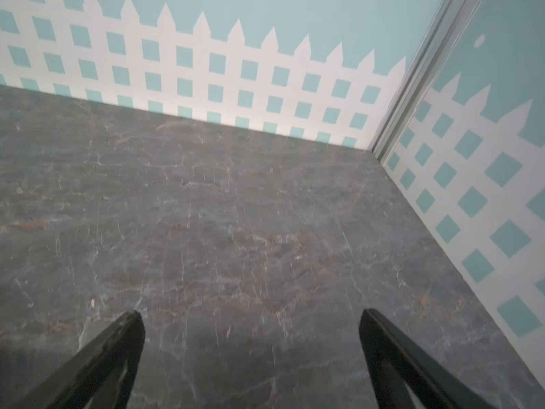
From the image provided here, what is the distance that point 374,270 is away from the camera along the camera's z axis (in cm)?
26.3

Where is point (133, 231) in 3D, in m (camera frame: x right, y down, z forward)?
(-0.142, 0.025, 0.220)

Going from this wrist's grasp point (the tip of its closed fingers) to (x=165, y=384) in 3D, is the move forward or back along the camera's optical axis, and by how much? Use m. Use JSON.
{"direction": "forward", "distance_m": 0.052}

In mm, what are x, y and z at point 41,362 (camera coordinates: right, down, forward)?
(-149, 95, 137)

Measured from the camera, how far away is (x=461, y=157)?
14.28 inches

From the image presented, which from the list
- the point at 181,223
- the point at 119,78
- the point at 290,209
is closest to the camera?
the point at 181,223

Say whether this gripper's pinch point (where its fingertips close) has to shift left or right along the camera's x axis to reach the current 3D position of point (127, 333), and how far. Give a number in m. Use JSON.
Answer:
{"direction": "left", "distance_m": 0.041}

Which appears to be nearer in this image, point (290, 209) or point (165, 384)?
point (165, 384)

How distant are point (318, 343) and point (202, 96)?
1.425ft

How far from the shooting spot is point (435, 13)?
39.3 cm

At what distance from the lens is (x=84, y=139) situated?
11.92 inches

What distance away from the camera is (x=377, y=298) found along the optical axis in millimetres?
237

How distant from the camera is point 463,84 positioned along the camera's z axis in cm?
36.8

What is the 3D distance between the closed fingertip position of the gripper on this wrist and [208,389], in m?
0.09

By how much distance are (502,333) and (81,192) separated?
45.2 cm

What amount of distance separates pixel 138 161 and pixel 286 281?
0.24 m

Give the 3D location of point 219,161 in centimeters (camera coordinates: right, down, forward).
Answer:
(-8.3, -6.2, 34.1)

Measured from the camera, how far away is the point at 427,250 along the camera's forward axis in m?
0.31

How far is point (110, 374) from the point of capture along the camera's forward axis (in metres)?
0.07

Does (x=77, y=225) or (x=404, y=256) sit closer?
(x=77, y=225)

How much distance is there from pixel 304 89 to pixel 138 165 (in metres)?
0.33

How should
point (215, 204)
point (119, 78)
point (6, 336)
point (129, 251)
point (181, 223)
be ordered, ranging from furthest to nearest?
point (119, 78) > point (215, 204) > point (181, 223) > point (129, 251) > point (6, 336)

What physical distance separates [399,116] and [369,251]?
31.4cm

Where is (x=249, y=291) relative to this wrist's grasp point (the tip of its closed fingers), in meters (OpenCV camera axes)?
(-0.012, 0.027, 0.112)

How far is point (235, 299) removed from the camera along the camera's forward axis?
0.653 ft

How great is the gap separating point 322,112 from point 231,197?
29.9 centimetres

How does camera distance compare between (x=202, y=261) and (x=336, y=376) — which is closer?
(x=336, y=376)
